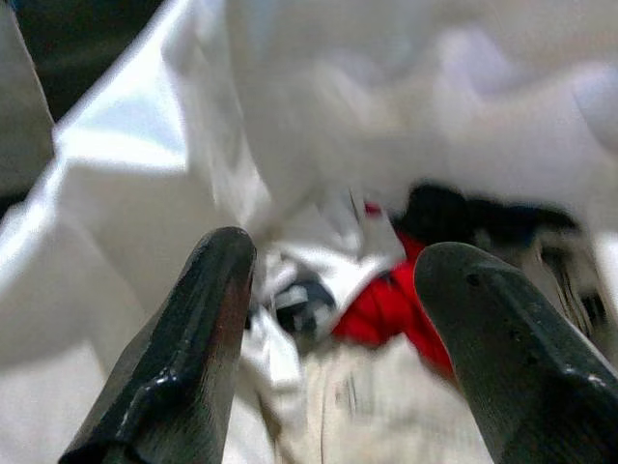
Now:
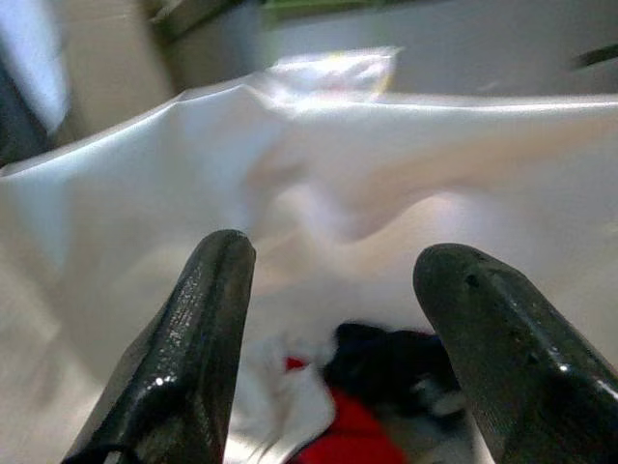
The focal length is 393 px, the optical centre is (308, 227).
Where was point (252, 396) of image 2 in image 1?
[338, 231]
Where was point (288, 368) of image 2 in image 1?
[366, 213]
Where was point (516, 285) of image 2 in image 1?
on the gripper
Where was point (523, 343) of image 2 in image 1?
on the gripper
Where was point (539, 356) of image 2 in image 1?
on the gripper
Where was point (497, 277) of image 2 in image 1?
on the gripper
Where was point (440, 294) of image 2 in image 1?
on the gripper
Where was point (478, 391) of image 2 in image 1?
on the gripper
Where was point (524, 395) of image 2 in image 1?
on the gripper
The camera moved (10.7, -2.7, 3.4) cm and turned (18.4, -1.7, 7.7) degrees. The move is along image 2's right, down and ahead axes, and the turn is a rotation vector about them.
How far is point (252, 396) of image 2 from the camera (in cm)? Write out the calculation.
In image 1: (338, 231)
Lens distortion: small
With the camera's turn undone = (338, 231) rotated by (-18.4, 1.7, -7.7) degrees = (361, 357)
Shift in x = 361 − 252 = 109 px
Pixels from centre = 361 − 308 = 53 px
Depth = (focal length × move right − pixels from centre × move ahead) / shift = (393 × 10.7 − 53 × 3.4) / 109 = (4205.1 − 180.2) / 109 = 4024.9 / 109 = 36.9 cm
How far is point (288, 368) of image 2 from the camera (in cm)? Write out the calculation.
In image 1: (366, 213)
Lens distortion: small
With the camera's turn undone = (366, 213) rotated by (-18.4, 1.7, -7.7) degrees = (387, 333)
Shift in x = 387 − 288 = 99 px
Pixels from centre = 387 − 308 = 79 px
Depth = (focal length × move right − pixels from centre × move ahead) / shift = (393 × 10.7 − 79 × 3.4) / 99 = (4205.1 − 268.6) / 99 = 3936.5 / 99 = 39.8 cm
